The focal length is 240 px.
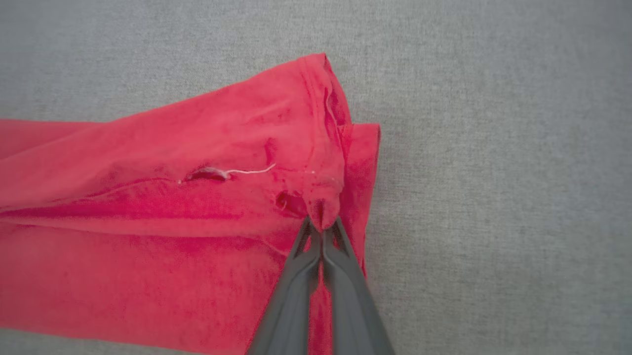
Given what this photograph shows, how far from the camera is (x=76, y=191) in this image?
129 mm

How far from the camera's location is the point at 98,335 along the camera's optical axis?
0.13m

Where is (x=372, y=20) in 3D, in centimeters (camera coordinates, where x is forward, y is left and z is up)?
(16.4, -3.9, 10.6)

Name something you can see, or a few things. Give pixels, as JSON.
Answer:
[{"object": "loose pale thread", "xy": [247, 171]}]

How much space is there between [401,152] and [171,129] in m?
0.13

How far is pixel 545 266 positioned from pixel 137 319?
0.688ft

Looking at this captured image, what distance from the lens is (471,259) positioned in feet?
0.39

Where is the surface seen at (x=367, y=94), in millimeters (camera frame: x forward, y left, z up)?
(147, -31, 49)

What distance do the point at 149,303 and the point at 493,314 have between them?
0.17m

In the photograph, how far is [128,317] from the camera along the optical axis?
125mm

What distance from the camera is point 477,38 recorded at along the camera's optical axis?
0.15m

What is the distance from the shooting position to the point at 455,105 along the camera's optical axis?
0.460 ft

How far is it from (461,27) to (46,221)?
0.926 feet

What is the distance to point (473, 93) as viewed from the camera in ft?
0.46

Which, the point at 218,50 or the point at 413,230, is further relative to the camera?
the point at 218,50

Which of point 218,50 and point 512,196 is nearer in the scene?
point 512,196

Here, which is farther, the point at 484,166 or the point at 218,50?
the point at 218,50

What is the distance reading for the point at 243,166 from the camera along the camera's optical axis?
0.399 ft
